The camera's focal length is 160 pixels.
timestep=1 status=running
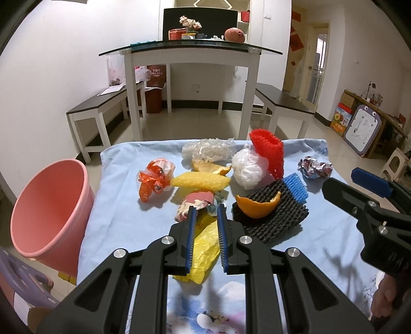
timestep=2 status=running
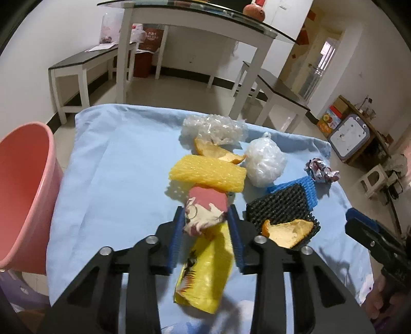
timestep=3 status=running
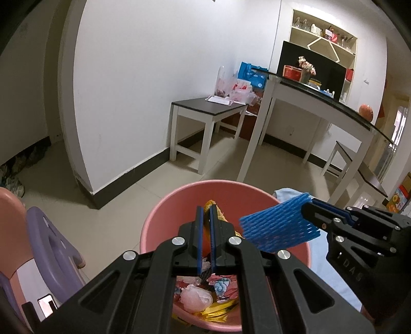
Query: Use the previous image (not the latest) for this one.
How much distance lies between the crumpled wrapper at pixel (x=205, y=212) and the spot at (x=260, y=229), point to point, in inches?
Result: 3.0 inches.
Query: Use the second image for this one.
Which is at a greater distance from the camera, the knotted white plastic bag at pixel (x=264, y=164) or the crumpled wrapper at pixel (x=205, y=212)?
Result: The knotted white plastic bag.
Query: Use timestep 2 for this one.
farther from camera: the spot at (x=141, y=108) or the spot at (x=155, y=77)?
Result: The spot at (x=155, y=77).
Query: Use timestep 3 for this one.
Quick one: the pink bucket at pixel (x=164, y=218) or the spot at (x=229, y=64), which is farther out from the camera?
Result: The spot at (x=229, y=64).
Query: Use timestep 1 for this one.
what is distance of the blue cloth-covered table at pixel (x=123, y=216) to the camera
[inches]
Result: 7.9 inches.
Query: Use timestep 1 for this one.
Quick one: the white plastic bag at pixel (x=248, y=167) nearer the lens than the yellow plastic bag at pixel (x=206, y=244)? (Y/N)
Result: N.
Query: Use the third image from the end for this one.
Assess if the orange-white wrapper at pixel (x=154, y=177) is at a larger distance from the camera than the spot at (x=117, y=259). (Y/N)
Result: Y.
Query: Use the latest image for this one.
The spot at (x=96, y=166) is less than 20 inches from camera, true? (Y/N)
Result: N.
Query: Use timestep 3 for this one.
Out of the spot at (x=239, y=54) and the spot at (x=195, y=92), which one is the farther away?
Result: The spot at (x=239, y=54).
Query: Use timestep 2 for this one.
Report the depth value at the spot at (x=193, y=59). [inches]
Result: 57.8 inches.
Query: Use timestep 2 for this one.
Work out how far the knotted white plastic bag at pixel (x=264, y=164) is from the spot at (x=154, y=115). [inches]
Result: 6.9 inches.
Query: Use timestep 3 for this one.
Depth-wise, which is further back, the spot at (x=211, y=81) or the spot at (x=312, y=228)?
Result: The spot at (x=211, y=81).
